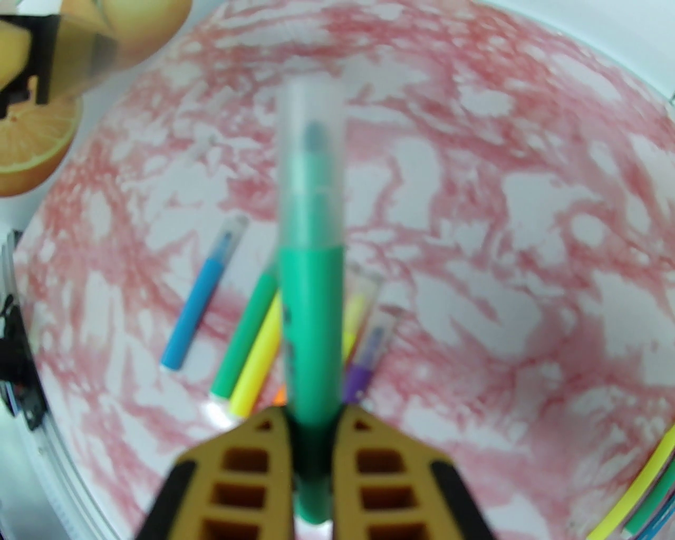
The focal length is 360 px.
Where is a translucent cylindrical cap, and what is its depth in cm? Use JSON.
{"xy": [310, 102], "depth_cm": 6.6}
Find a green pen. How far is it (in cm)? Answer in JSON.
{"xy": [310, 134], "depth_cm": 6.7}
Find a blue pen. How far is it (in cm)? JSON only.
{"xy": [214, 267], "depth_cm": 26.2}
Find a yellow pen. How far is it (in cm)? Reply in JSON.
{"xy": [266, 346], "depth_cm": 22.3}
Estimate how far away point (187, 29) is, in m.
0.543
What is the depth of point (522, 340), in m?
0.182
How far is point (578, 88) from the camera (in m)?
0.223
